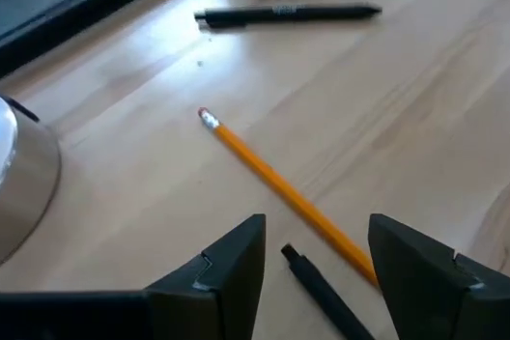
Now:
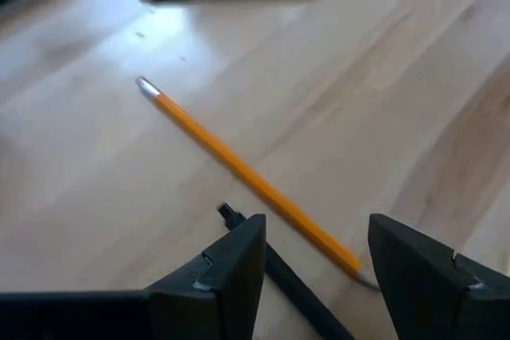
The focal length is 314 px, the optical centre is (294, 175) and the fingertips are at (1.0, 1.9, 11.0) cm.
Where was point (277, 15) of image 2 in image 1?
[335, 42]
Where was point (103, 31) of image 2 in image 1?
[164, 60]
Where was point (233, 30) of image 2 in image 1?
[290, 59]
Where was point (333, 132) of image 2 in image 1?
[397, 170]
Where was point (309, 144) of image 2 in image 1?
[372, 182]
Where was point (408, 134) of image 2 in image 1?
[479, 175]
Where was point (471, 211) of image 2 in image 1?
out of view
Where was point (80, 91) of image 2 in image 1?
[142, 121]
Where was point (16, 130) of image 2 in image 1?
[85, 158]
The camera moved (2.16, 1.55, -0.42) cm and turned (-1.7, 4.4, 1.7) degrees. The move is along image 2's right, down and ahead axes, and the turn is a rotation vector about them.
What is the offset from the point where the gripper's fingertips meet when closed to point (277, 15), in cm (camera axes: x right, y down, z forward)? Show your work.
Same point in image 1: (335, 42)
Lens distortion: small
With the camera's turn undone = (335, 42) rotated by (1.7, -4.4, -1.7) degrees = (307, 31)
Shift in x = 307 - 277 = 30 px
Pixels from centre = 307 - 294 = 13 px
Depth = (focal length · move right - pixels from centre · move ahead) / shift = (314 · 2.16 - 13 · (-0.42)) / 30 = (678.24 - (-5.46)) / 30 = 683.7 / 30 = 22.8 cm
Right of the camera = (x - centre x) · depth / focal length = (277 - 294) · 22.8 / 314 = -1.2 cm
Down from the camera = (y - centre y) · depth / focal length = (15 - 175) · 22.8 / 314 = -11.6 cm
From the fingertips = (right, down, depth) - fingertips = (-1.2, -11.6, 22.8) - (1.0, 1.9, 11.0) = (-2.2, -13.5, 11.8) cm
Between the fingers? no
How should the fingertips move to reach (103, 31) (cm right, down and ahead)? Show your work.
Same point in image 1: (164, 60)
Lens distortion: small
With the camera's turn undone = (164, 60) rotated by (1.7, -4.4, -1.7) degrees = (129, 49)
Shift in x = 129 - 103 = 26 px
Pixels from centre = 129 - 294 = -165 px
Depth = (focal length · move right - pixels from centre · move ahead) / shift = (314 · 2.16 - (-165) · (-0.42)) / 26 = (678.24 - 69.3) / 26 = 608.94 / 26 = 23.4 cm
Right of the camera ≈ -14.4 cm
Down from the camera ≈ -10.9 cm
From the fingertips = (right, down, depth) - fingertips = (-14.4, -10.9, 23.4) - (1.0, 1.9, 11.0) = (-15.4, -12.8, 12.4) cm
Between the fingers? no
